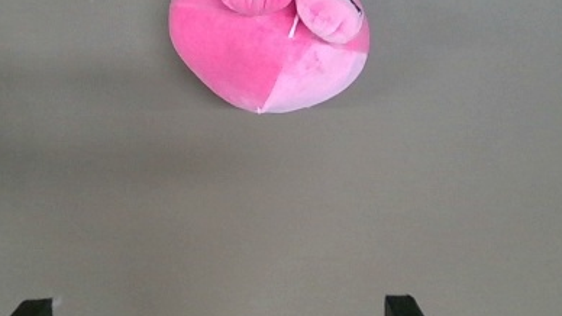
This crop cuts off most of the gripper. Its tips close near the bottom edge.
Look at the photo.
The in-plane displacement between the gripper axis and the plush seen at (268,25) amounts to 0.9 inches right and 3.5 inches up.
Only counting the approach direction, the plush seen at (268,25) is forward of the fingertip plane by 11.4 inches.
